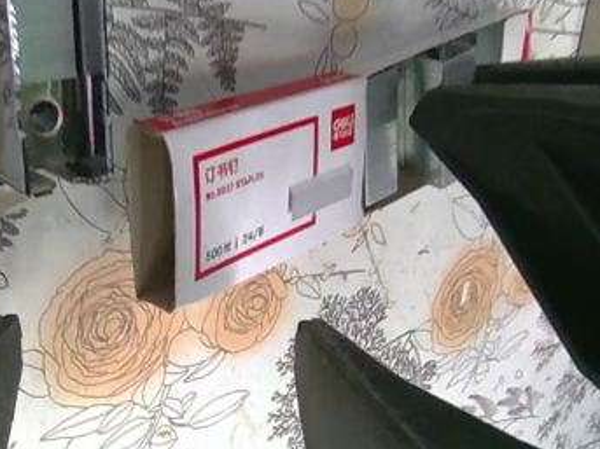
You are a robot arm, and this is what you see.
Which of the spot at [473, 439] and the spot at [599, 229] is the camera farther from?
the spot at [599, 229]
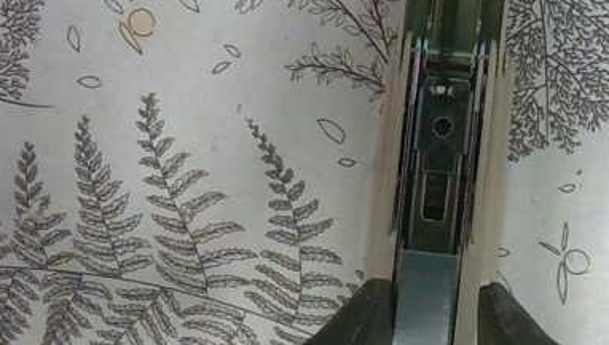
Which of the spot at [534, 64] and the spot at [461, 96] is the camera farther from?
the spot at [534, 64]
